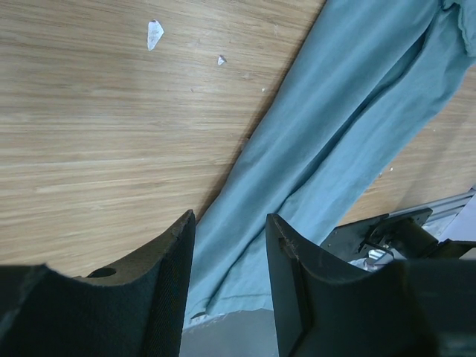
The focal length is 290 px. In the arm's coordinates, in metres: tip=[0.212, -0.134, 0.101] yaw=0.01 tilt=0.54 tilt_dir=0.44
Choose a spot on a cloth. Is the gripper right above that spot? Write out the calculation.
Cloth: pixel (379, 66)
Going straight down, the gripper lands at: (172, 136)
Offset right in the image ≈ 0.186 m
Offset up in the image ≈ 0.030 m
Image right, in the arm's axes = (cos(yaw), sin(yaw)) = (cos(0.01), sin(0.01)) = (1.000, 0.010)
Image up, in the arm's axes = (-sin(yaw), cos(yaw)) = (-0.010, 1.000)
Move = offset right × image right + offset up × image up = 0.186 × (1.000, 0.010) + 0.030 × (-0.010, 1.000) = (0.186, 0.032) m
Target = tip + move = (0.212, -0.134) + (0.186, 0.032) = (0.398, -0.102) m
Distance to move = √(0.186² + 0.032²) = 0.189 m
Lined up (within 0.02 m)? 0.189 ≥ 0.02, so no
